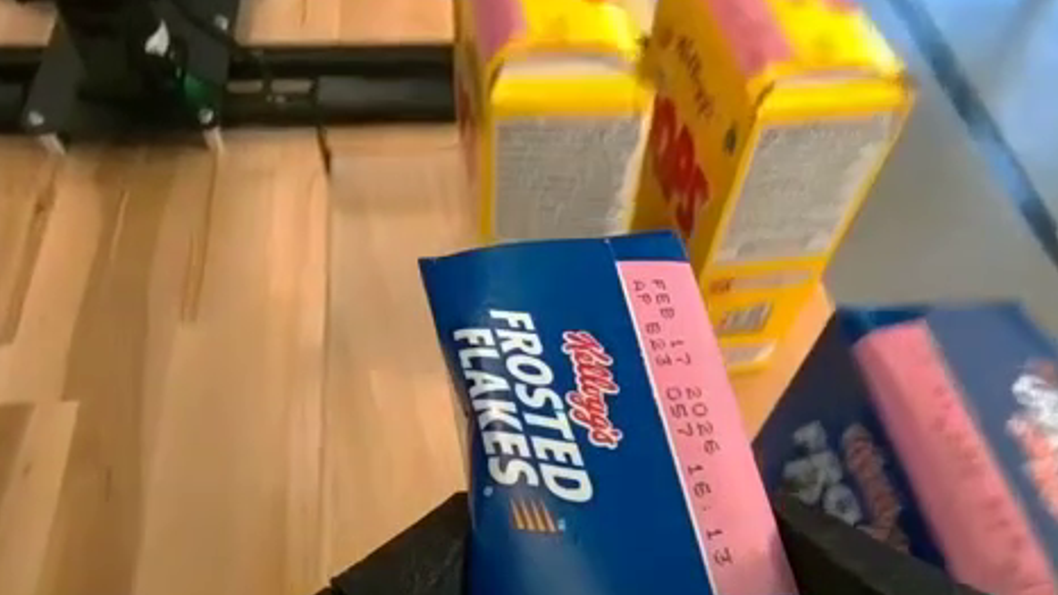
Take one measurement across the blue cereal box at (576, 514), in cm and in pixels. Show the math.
Actual size ≈ 3.6 cm
Opposite edges: (473, 528), (761, 490)
Size in pixels = sqrt((761 - 473)^2 + (528 - 490)^2) = 290 px
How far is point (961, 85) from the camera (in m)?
2.091
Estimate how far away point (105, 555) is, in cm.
36.1
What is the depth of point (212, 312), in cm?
44.4
